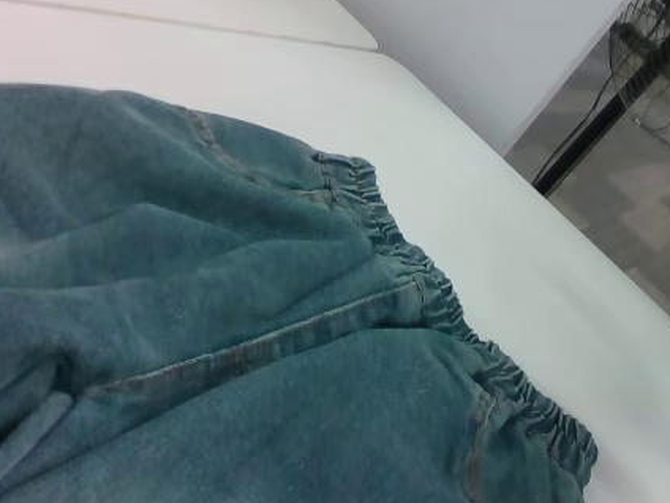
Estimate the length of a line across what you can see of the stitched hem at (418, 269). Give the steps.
Physical size ≈ 23.9 cm
Edges: (324, 154), (589, 479)
Apparent size = √((589 − 324)² + (479 − 154)²) = 419 px
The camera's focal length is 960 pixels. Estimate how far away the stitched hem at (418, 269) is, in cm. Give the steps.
Distance = focal length × physical size / apparent size = 960 × 23.9 / 419 = 54.8 cm
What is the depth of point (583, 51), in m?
0.88
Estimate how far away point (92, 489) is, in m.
0.28
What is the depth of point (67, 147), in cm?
40.7
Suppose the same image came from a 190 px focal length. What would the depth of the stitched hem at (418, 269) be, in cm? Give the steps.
Distance = focal length × physical size / apparent size = 190 × 23.9 / 419 = 10.8 cm
